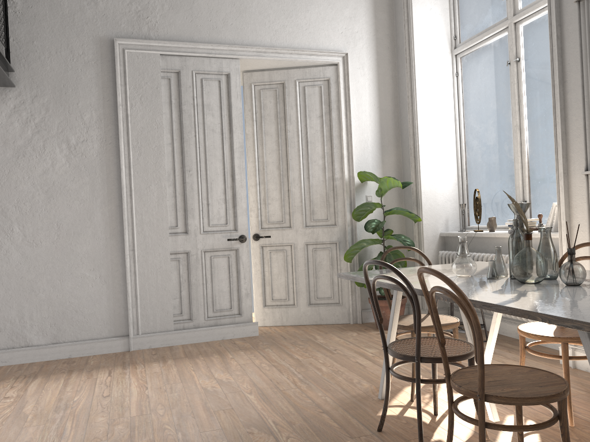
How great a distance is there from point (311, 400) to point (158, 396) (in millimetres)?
1039

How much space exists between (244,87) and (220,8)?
2.76ft

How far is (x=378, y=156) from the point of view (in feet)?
18.5

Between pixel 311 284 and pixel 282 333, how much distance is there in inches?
26.4

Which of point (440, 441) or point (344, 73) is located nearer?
point (440, 441)

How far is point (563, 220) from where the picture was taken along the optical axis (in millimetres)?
3645

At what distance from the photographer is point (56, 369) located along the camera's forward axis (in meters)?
4.24

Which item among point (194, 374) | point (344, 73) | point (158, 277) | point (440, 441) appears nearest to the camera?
point (440, 441)

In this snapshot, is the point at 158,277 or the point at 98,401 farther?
the point at 158,277

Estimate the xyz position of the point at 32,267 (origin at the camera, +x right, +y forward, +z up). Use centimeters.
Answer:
(-234, 456, -37)

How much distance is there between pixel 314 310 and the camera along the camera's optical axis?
556 cm

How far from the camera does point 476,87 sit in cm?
524

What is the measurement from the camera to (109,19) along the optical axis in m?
4.79

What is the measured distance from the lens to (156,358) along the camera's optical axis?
446 cm

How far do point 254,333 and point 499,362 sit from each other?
2351 mm

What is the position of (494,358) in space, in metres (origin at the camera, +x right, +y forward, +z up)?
(1.54, 3.94, -1.02)

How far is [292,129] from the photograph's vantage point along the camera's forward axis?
5567mm

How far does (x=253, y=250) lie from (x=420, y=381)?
3387 mm

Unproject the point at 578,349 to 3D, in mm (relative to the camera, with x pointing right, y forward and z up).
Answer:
(1987, 3578, -867)

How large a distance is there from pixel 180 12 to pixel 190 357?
328cm

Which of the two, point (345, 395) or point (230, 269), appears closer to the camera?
point (345, 395)

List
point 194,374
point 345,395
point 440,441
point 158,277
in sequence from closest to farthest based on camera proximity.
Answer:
point 440,441 → point 345,395 → point 194,374 → point 158,277

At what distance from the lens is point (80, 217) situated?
4.69 meters
